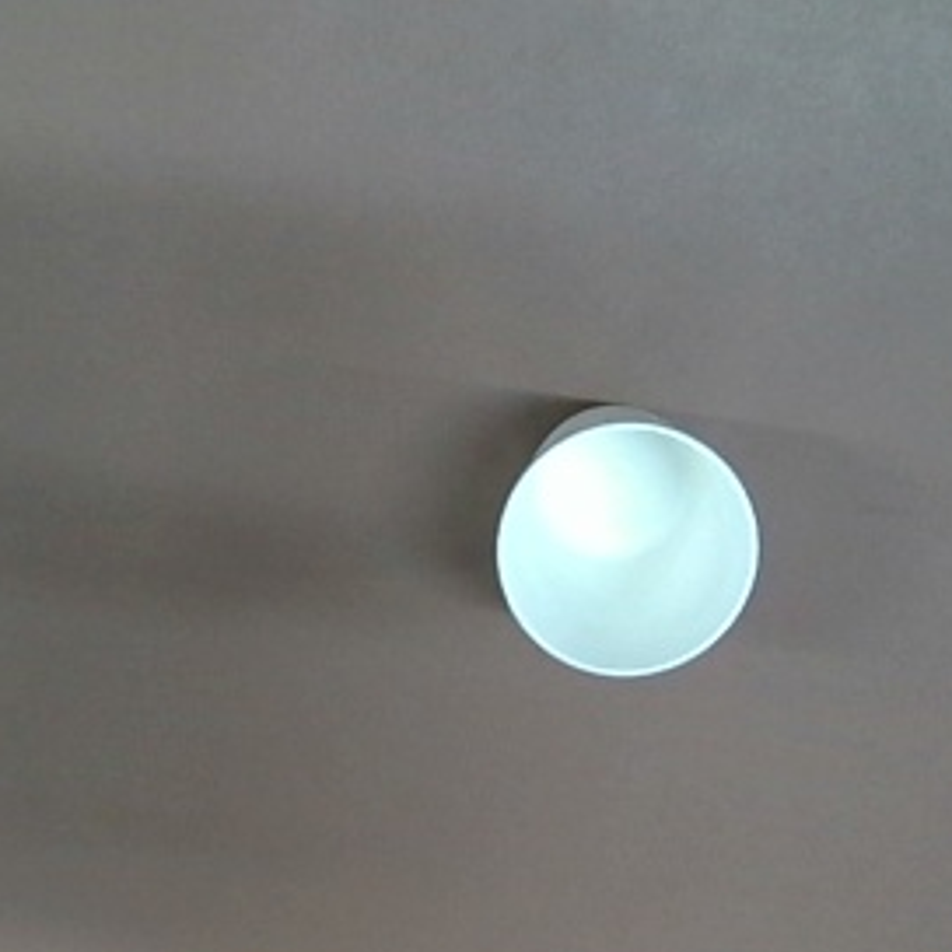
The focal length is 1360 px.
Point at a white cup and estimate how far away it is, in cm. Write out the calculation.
Pixel: (628, 526)
Edge pixels: (571, 662), (683, 436)
Apparent size = sqrt((683 - 571)^2 + (662 - 436)^2) = 252 px
Physical size ≈ 8.0 cm
Distance from the camera = focal length * physical size / apparent size = 1360 * 8.0 / 252 = 43.2 cm
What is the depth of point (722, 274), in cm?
44.2
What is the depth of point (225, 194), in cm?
44.1
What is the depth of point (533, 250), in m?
0.44
